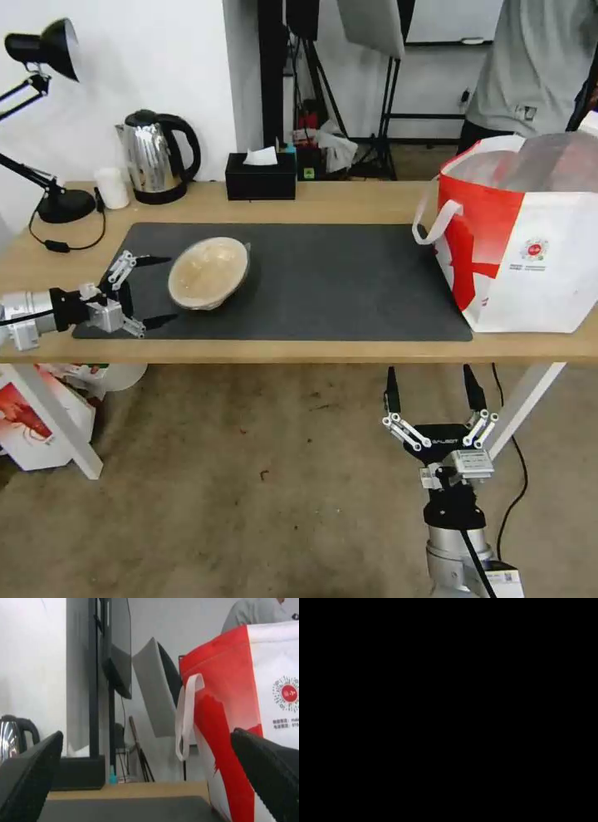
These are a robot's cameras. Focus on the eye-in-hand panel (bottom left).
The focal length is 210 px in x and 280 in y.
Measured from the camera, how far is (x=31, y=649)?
943 mm

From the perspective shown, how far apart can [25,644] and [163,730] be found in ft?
5.05

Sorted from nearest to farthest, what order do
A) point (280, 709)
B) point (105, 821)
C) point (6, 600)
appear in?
point (280, 709)
point (105, 821)
point (6, 600)

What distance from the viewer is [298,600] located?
10.480ft

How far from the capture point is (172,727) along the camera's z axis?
2.07m

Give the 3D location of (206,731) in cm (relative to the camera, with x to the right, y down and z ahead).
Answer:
(11.0, 3.1, 41.2)

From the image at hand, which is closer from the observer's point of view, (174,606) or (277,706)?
(277,706)

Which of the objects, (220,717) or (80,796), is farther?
(80,796)

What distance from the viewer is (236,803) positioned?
1.226 feet

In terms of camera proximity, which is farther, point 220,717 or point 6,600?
point 6,600

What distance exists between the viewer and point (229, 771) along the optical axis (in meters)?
0.38

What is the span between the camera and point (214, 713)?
395mm

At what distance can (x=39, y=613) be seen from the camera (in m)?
0.95

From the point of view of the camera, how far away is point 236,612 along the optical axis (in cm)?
128.4

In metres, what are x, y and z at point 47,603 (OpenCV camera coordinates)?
(-0.487, -0.383, 0.950)

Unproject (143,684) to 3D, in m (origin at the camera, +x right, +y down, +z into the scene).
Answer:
(-0.064, -0.196, 2.115)

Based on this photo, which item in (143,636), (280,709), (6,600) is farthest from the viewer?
(143,636)

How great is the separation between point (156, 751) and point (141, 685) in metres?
1.35

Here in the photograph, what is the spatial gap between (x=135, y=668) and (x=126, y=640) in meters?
0.65

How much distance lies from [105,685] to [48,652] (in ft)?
2.05

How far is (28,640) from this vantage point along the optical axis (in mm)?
944

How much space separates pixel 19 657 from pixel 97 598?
0.47 metres

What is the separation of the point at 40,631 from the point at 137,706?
97.02 inches
